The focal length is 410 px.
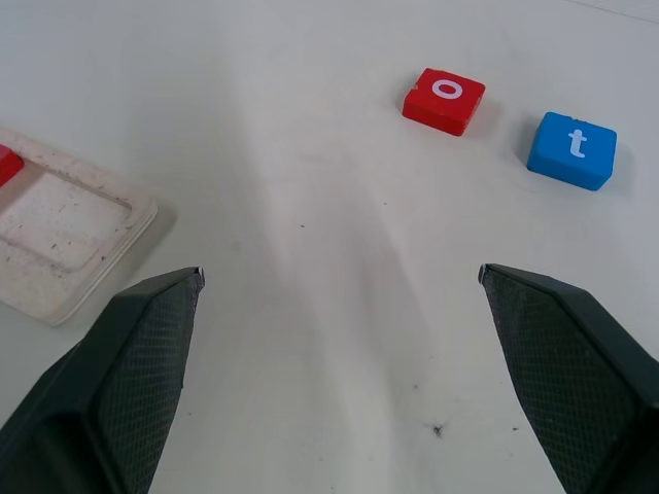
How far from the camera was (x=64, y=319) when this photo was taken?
5.62 inches

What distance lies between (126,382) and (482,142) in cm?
17.2

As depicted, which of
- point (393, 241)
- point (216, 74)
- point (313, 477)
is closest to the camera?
point (313, 477)

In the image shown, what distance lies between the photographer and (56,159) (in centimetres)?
18.2

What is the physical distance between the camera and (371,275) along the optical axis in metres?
0.149

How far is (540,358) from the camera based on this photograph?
77 mm

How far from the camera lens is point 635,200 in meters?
0.161

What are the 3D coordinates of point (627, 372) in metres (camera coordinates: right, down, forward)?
(0.044, 0.018, 0.058)

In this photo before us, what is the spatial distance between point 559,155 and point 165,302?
0.163 m

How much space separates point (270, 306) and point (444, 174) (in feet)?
0.304

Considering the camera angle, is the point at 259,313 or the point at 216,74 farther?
the point at 216,74

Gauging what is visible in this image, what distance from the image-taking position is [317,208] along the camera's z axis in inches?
6.55

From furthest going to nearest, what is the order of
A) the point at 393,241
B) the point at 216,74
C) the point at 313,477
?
the point at 216,74 > the point at 393,241 > the point at 313,477

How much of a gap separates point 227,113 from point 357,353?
0.445 feet

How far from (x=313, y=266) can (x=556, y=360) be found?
0.093 m

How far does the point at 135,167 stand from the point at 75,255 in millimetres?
47

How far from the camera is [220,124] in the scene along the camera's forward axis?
0.197 m

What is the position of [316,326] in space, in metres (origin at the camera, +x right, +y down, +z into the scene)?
(-0.002, 0.027, 0.139)

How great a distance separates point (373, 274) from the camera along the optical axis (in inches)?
5.88

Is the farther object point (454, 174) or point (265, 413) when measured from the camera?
point (454, 174)

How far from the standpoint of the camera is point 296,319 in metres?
0.140

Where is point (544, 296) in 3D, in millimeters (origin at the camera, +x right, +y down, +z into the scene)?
(41, 9, 76)

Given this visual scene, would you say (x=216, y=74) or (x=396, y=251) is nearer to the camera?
(x=396, y=251)
